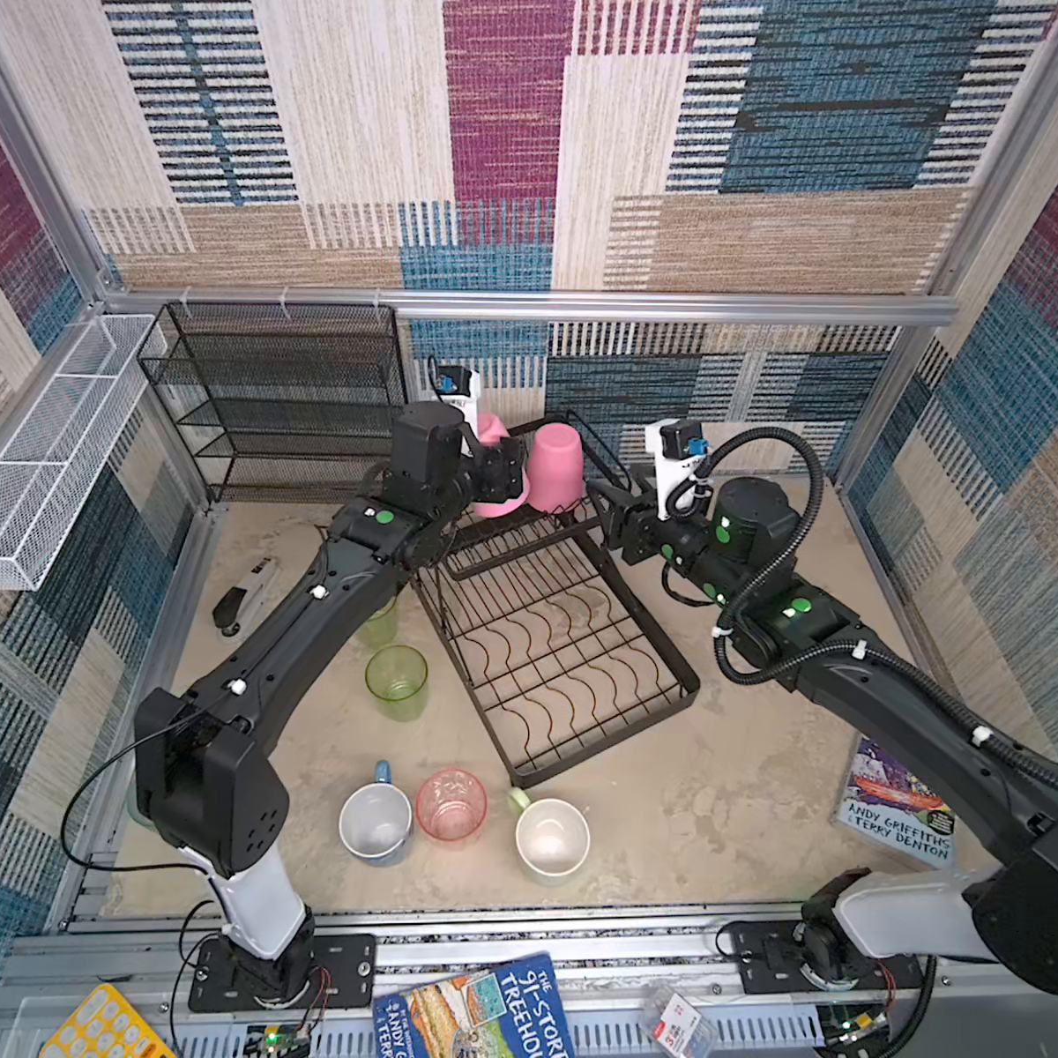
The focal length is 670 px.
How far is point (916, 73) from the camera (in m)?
0.77
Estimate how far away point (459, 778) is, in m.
0.78
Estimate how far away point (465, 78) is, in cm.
76.2
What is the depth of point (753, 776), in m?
0.89
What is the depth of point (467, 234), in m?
0.91
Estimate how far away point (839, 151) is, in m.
0.84
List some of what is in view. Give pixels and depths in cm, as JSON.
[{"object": "small clear plastic box", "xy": [674, 1022], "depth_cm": 70.0}, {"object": "pink translucent glass cup", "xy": [451, 803], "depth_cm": 86.2}, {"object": "91-storey treehouse book", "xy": [506, 1009], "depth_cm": 70.3}, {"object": "white blue-handled mug", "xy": [375, 818], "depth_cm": 82.9}, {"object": "white wire mesh basket", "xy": [26, 495], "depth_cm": 75.1}, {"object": "black mesh shelf unit", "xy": [209, 361], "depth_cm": 104.9}]
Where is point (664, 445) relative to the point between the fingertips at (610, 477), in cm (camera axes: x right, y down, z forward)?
3.1, -1.8, -11.4
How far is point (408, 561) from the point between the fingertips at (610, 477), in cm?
27.1
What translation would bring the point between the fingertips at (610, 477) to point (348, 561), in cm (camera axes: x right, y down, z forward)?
-24.9, 9.0, -18.7
